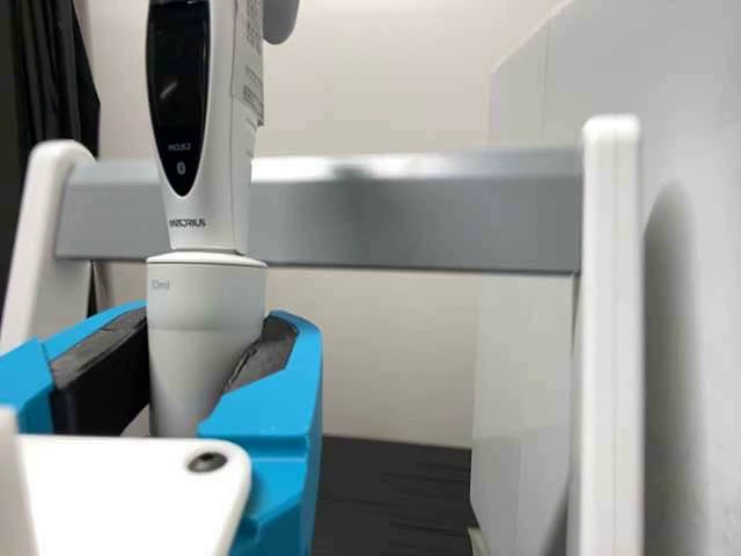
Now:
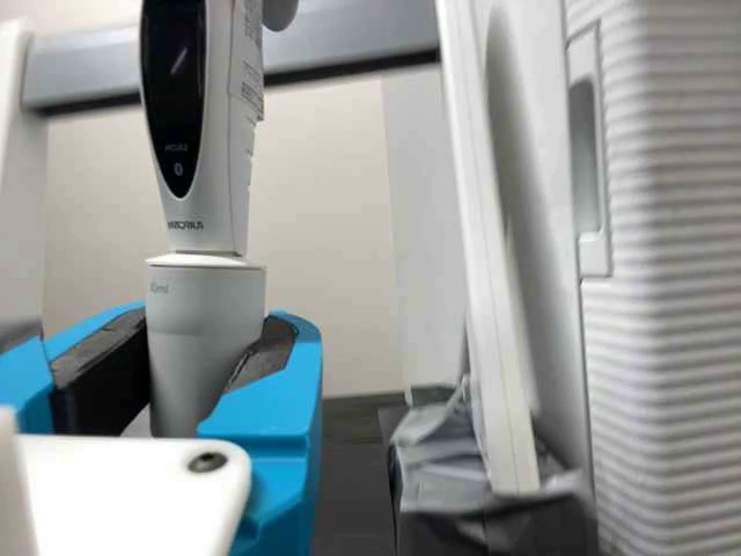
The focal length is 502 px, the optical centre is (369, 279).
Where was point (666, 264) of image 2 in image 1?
out of view
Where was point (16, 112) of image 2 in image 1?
[51, 269]
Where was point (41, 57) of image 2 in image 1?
[80, 202]
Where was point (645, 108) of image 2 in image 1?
out of view
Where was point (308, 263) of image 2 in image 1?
[382, 278]
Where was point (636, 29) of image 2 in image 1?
out of view
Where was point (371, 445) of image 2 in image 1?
[426, 535]
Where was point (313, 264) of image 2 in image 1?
[387, 280]
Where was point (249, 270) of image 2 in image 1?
moved
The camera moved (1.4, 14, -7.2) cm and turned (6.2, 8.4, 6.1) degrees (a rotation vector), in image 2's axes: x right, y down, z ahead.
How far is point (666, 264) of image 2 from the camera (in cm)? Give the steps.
Match in image 1: out of view, so can't triangulate
Depth ~ 21.4 cm
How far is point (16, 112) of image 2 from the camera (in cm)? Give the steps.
Match in image 1: (51, 269)
Lens distortion: small
Without the rotation = (51, 269) rotated by (-6.2, -8.4, -6.1) degrees = (-63, 368)
Shift in y = 368 - 112 = 256 px
Pixels from centre = 368 - 279 = 89 px
Depth = (focal length * move down - pixels from centre * move ahead) / shift = (502 * 14 - 89 * (-7.2)) / 256 = (7028 - (-640.8)) / 256 = 7668.8 / 256 = 30.0 cm
